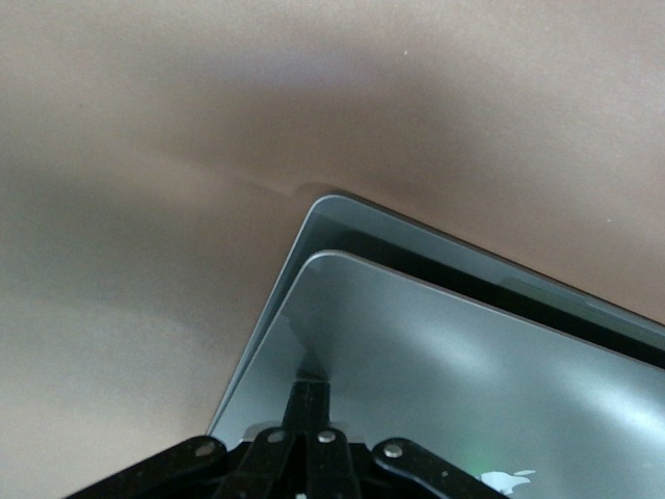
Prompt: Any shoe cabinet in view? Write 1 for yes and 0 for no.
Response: 0

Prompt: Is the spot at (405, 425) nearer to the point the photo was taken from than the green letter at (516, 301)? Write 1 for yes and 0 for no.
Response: no green letter in this image

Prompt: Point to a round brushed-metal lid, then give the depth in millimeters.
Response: not found

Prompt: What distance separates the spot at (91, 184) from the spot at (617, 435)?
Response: about 263 millimeters

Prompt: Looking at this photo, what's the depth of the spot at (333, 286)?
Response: about 154 millimeters

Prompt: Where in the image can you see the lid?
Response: (448, 353)

